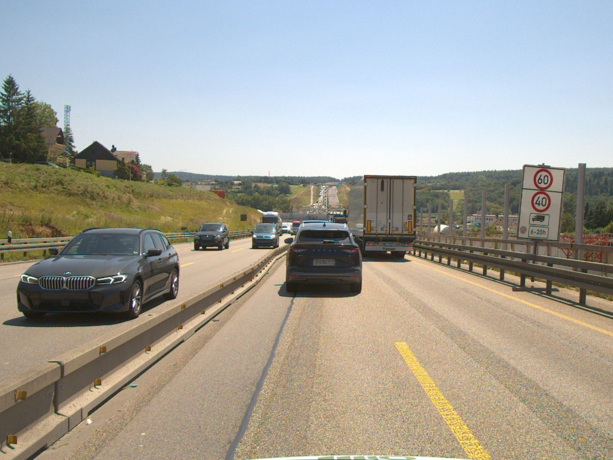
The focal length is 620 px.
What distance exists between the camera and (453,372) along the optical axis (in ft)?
22.1

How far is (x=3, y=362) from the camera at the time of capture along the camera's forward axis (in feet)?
23.5

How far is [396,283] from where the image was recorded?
56.4 feet

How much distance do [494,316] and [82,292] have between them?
7.25 meters

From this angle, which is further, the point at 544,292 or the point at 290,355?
the point at 544,292

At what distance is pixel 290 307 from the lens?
1223cm

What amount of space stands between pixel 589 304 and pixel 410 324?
204 inches

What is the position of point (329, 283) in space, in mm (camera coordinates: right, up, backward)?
(509, -1145, -13867)

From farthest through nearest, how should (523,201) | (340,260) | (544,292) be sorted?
(523,201), (544,292), (340,260)

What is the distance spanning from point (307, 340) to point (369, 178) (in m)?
22.3

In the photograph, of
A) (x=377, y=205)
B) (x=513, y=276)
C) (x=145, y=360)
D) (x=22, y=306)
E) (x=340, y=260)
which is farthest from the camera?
(x=377, y=205)

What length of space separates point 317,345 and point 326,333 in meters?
0.91

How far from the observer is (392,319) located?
10375 millimetres

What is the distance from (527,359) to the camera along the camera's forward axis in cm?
735

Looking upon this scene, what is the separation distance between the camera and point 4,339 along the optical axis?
28.0 ft

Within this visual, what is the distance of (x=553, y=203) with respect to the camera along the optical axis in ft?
56.2

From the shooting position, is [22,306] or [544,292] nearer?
[22,306]

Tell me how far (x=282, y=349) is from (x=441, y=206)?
48.3 meters

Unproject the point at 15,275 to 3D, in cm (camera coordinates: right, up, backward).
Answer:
(-914, -135, -1992)

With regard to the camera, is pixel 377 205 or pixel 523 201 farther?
pixel 377 205

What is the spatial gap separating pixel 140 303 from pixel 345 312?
11.9 ft

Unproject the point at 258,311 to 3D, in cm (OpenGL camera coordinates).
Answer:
(-88, -142, -1134)

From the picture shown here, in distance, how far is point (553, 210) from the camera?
17.1 m
